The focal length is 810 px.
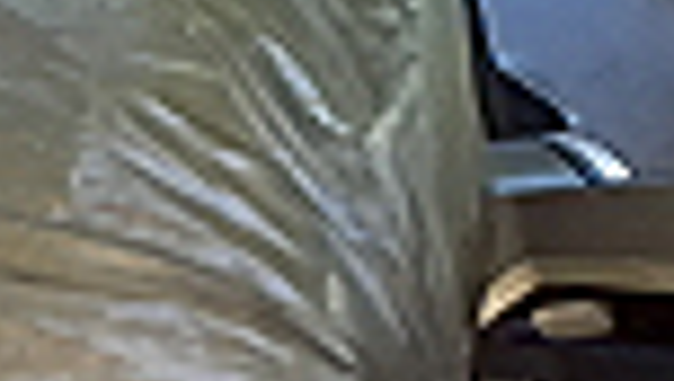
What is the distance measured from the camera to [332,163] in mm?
144

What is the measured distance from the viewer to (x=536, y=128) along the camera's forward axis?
0.551 meters

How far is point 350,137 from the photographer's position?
14.7cm

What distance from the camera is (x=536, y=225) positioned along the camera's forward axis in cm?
26.5

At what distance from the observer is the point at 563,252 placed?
25.6cm

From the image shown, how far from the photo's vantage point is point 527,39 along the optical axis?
0.575 meters

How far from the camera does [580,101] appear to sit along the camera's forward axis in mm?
585

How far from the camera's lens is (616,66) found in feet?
1.982

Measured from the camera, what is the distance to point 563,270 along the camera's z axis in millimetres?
257
